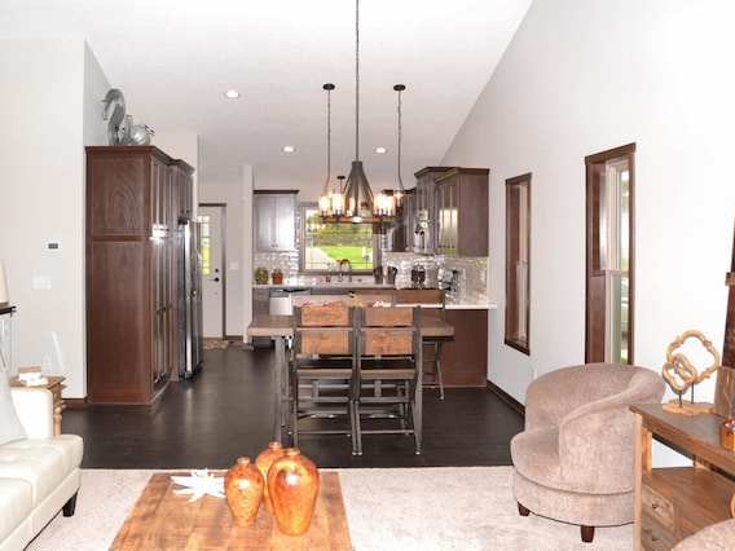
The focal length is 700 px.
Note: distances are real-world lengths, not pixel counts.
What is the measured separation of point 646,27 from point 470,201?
3380 mm

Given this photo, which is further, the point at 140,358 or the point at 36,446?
the point at 140,358

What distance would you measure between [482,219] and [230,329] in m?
5.25

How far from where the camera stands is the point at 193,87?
735cm

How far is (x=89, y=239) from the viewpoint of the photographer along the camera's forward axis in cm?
618

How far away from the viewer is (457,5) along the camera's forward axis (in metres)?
6.01

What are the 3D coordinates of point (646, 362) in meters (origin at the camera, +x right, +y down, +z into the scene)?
(1.59, 0.50, 4.02)

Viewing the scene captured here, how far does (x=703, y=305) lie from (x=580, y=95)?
2.06 meters

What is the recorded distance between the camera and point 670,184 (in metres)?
3.71

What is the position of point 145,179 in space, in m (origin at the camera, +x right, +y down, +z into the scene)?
(-1.97, -0.86, 6.16)

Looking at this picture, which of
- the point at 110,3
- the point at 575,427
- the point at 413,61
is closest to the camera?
the point at 575,427

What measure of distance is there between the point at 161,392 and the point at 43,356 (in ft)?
3.72

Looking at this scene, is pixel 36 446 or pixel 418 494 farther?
pixel 418 494

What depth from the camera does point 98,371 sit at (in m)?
6.17

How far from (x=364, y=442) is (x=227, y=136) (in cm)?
512

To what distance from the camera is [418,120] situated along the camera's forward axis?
27.5ft

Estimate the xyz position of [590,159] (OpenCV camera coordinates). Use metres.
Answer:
(1.49, -0.77, 4.69)

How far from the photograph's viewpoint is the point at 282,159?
987 centimetres

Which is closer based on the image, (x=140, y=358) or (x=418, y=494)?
(x=418, y=494)

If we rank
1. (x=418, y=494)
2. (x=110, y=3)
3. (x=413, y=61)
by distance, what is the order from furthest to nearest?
(x=413, y=61) → (x=110, y=3) → (x=418, y=494)

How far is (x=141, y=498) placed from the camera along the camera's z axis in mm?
2692

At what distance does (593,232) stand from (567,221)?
0.48m

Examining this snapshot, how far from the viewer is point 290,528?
238 centimetres
